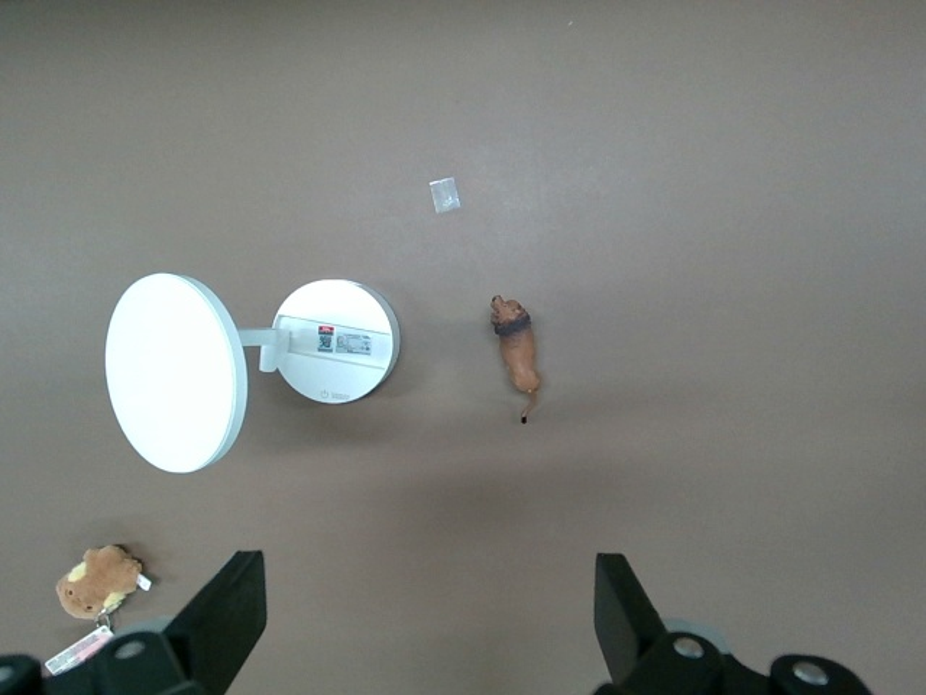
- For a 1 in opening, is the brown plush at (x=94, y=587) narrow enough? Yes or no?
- no
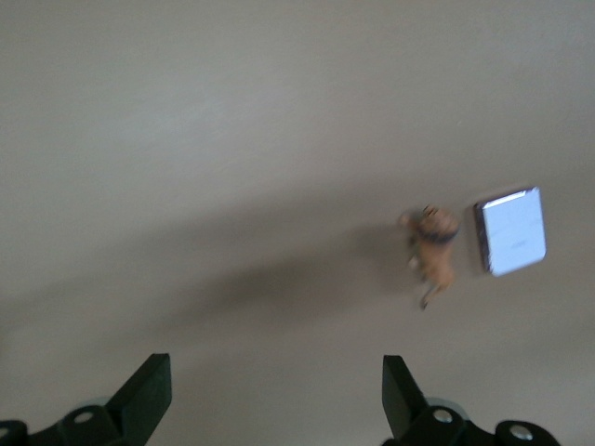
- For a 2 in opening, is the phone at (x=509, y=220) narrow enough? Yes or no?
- no
